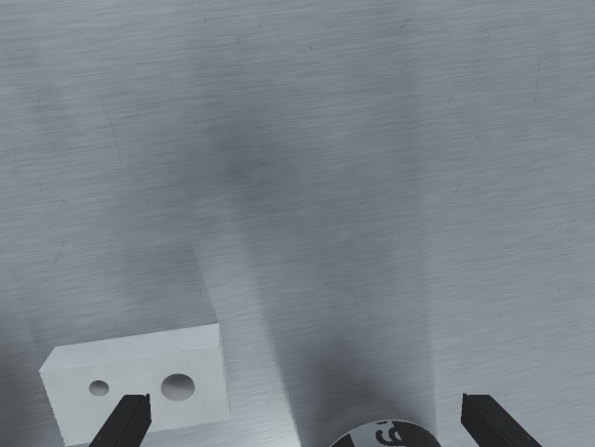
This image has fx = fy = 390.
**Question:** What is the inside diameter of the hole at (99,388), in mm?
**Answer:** 7

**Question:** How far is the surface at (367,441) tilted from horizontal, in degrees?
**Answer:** 90

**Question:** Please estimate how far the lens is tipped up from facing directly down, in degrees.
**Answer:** 19

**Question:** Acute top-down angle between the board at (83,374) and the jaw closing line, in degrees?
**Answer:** 5

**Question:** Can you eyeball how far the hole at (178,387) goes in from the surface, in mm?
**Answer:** 12

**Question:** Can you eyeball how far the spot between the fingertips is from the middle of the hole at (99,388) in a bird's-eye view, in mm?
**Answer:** 72

